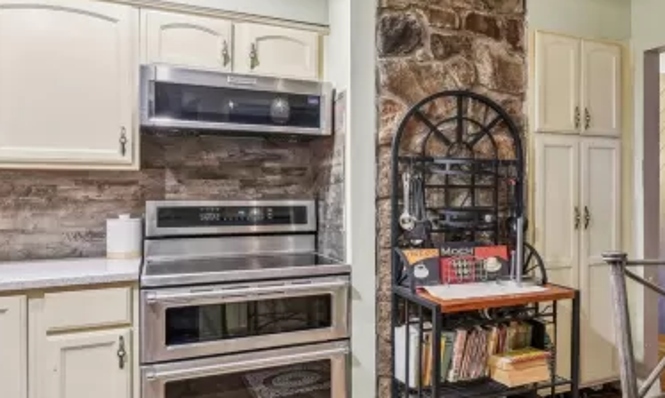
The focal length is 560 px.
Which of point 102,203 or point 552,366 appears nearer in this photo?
point 552,366

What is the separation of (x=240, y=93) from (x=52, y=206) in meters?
1.00

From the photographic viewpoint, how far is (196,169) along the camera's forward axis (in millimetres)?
2970

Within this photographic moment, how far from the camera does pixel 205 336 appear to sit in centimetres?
235

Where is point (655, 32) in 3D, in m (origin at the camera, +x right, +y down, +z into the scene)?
(1.81, -0.94, 2.88)

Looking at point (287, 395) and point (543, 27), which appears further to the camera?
point (543, 27)

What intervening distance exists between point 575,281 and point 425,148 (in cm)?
115

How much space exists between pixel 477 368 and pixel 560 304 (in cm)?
79

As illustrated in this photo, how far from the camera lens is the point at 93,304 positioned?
2.33 m

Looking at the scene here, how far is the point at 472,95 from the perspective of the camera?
8.82 ft

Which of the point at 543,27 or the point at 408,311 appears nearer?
the point at 408,311

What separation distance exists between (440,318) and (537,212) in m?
1.04

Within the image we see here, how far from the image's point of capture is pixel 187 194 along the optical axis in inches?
116

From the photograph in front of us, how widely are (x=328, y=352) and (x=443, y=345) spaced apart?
1.67ft

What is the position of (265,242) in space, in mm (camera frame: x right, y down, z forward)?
(-310, 223, 2969)

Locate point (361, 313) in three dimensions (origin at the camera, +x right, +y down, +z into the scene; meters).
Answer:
(0.15, 0.52, 2.55)

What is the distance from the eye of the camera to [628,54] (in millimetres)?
3032

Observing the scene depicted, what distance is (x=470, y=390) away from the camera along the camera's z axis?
7.64ft

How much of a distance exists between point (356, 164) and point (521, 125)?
0.94 meters

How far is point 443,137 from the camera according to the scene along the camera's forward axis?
8.84 feet

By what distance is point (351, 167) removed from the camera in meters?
2.56
